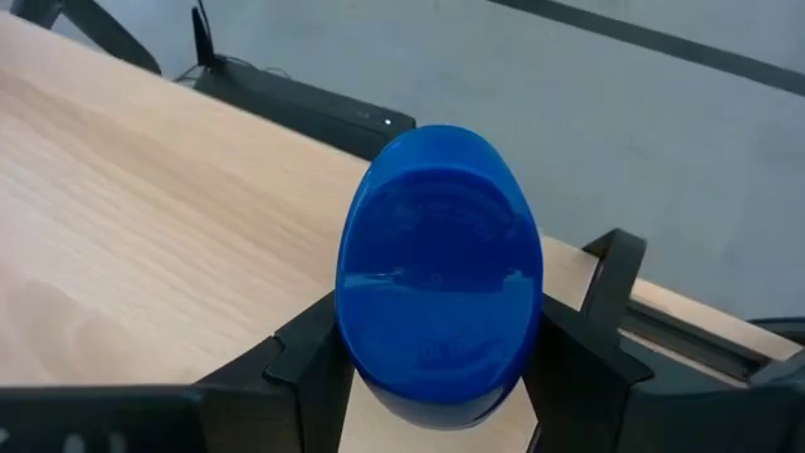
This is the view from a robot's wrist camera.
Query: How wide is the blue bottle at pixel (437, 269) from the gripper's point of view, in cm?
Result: 4.0cm.
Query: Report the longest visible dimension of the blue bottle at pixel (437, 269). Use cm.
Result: 6.6cm.
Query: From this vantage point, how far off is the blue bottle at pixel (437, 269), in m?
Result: 0.076m.
